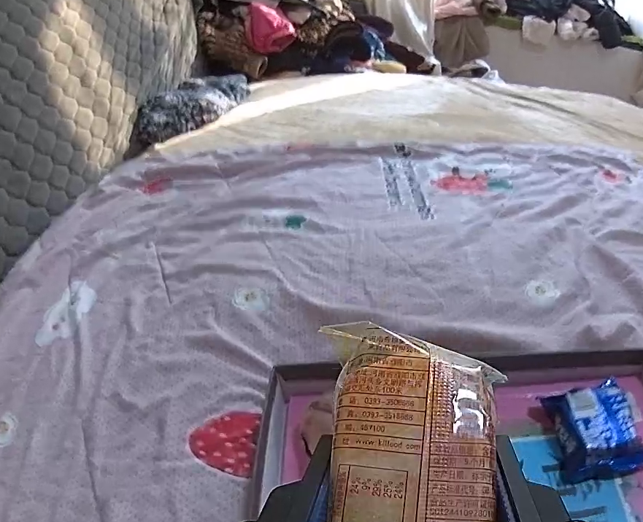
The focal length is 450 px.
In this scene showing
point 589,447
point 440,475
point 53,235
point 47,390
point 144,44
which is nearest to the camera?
point 440,475

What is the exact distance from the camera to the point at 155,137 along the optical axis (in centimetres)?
99.2

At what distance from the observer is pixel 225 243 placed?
0.50 m

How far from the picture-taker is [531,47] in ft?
7.26

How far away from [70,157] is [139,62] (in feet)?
1.26

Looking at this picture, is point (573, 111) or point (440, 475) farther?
point (573, 111)

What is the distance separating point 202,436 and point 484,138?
733 mm

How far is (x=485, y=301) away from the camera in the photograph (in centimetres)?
38.2

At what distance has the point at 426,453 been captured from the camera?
9.2 centimetres

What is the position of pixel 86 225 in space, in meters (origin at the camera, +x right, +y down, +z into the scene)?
(-0.334, -0.060, 0.576)

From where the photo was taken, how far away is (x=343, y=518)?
85 mm

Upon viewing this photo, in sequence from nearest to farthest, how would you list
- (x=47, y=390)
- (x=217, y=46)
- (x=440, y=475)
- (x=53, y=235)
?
(x=440, y=475), (x=47, y=390), (x=53, y=235), (x=217, y=46)

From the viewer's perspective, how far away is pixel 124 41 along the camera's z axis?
95.0cm

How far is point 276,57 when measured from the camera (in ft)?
4.94

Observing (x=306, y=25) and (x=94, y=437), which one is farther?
(x=306, y=25)

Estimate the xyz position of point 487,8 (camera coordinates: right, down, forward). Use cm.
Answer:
(82.4, -146.0, 212.8)

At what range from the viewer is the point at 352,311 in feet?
1.24

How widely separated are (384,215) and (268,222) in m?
0.14

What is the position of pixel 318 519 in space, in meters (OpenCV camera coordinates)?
(-0.003, 0.052, 0.082)

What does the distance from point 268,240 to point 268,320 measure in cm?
12.9

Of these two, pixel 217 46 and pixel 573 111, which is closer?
pixel 573 111

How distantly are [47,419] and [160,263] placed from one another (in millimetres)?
216

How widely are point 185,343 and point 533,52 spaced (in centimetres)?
260.9
